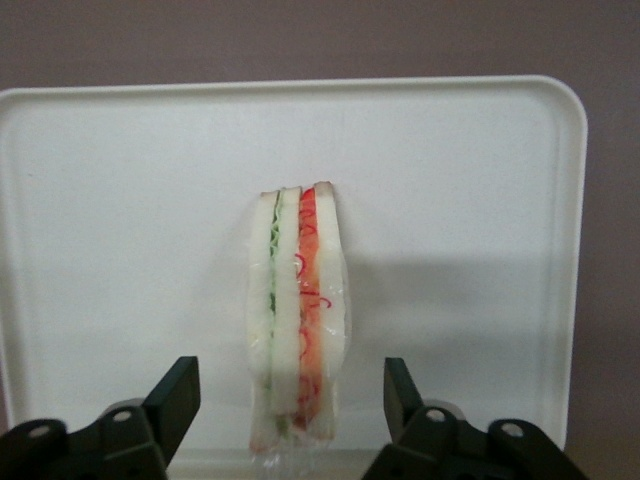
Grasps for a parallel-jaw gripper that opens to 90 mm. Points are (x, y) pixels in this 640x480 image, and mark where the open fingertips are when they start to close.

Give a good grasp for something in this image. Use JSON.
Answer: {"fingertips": [[226, 308], [369, 294]]}

